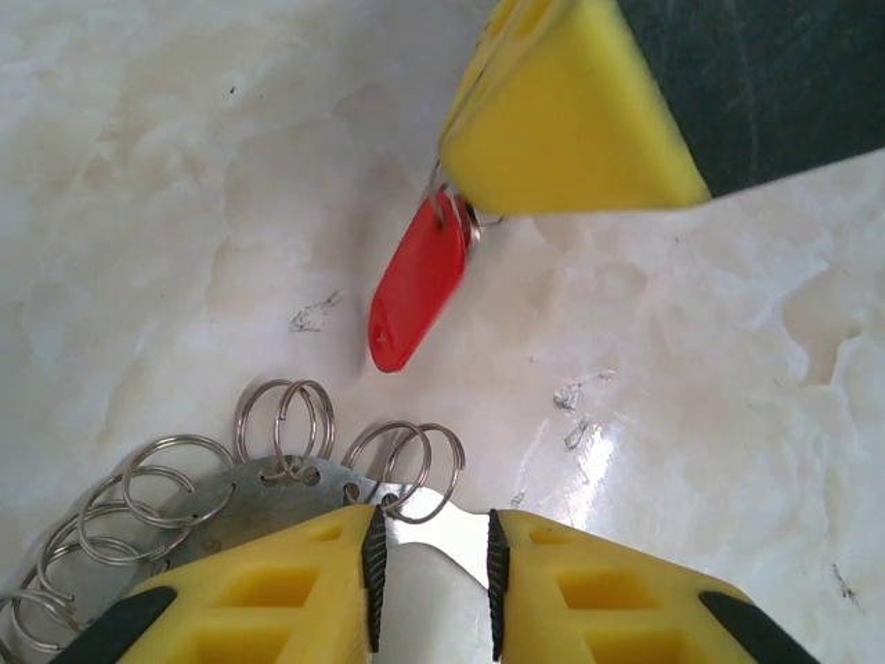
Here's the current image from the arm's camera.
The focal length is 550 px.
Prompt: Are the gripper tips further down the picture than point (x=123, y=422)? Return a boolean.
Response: true

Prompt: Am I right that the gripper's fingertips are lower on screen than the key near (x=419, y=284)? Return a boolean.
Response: true

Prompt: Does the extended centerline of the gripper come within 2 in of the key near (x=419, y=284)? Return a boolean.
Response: true

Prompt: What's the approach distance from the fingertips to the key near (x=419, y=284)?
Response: 3.7 cm

